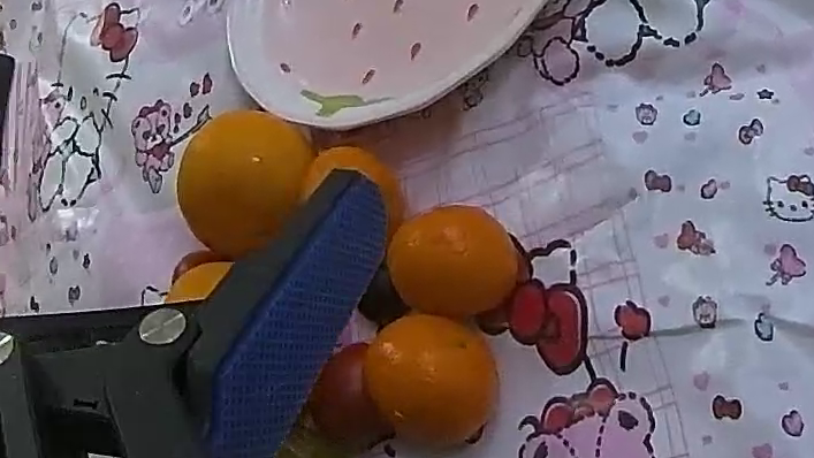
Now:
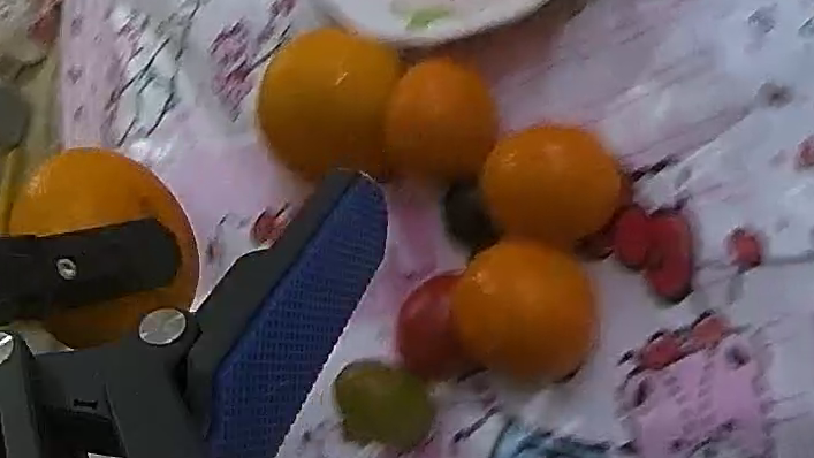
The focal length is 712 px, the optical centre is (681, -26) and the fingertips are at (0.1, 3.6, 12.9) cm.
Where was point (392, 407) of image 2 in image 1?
out of view
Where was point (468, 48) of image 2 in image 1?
[374, 136]
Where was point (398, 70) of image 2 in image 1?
[311, 154]
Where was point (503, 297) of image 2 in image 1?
[412, 365]
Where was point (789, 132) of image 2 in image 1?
[671, 215]
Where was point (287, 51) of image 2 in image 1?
[205, 130]
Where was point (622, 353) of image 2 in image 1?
[521, 418]
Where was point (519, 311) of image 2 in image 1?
[427, 377]
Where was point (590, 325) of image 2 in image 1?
[491, 392]
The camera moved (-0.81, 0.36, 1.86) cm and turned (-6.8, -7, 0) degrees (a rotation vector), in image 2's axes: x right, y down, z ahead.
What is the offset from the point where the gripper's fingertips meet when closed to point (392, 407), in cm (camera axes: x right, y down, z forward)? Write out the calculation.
Match in image 1: out of view, so can't triangulate
Depth by eye ~ 17.9 cm
Right of the camera ~ -9.1 cm
Down from the camera ~ 13.6 cm
From the fingertips = (right, down, depth) - fingertips = (-9.1, 13.6, 17.9) - (0.1, 3.6, 12.9) = (-9.2, 10.0, 5.0) cm
If I closed now, would that point be between the fingertips? no
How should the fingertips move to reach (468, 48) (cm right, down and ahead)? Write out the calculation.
Match in image 1: (374, 136)
Lens distortion: too large to triangulate
Depth by eye ~ 27.1 cm
Right of the camera ~ -8.4 cm
Down from the camera ~ 2.9 cm
From the fingertips = (right, down, depth) - fingertips = (-8.4, 2.9, 27.1) - (0.1, 3.6, 12.9) = (-8.5, -0.7, 14.2) cm
If I closed now, would that point be between the fingertips? no
